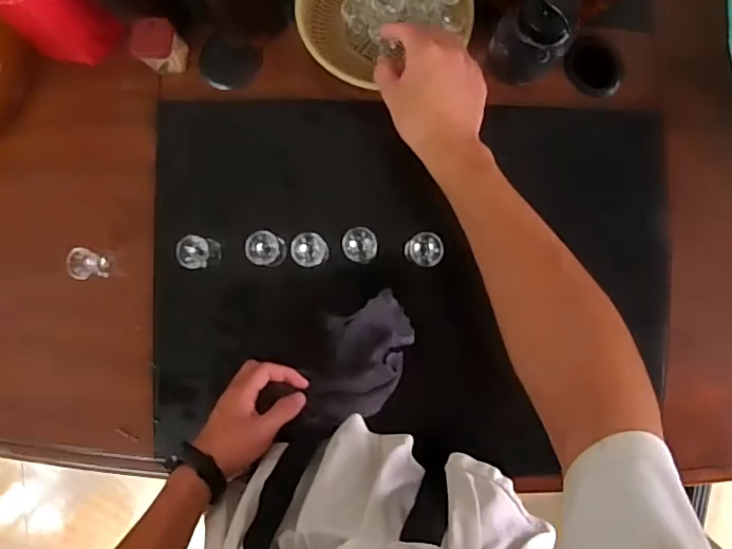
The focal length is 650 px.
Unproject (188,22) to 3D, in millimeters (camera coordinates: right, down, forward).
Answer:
(-185, -274, 649)

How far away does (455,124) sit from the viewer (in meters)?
0.464

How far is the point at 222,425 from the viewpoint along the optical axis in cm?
55.3

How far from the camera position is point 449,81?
18.64 inches

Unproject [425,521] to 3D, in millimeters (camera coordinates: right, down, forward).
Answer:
(45, 170, 429)

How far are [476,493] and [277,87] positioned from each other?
42.9 centimetres

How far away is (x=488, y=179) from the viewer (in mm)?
454

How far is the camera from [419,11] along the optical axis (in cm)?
59.4

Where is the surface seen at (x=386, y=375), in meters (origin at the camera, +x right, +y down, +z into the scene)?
(0.020, 0.095, 0.611)

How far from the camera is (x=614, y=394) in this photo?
1.170 ft

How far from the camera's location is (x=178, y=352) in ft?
2.097

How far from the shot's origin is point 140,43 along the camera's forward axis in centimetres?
55.8

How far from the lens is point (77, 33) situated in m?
0.562
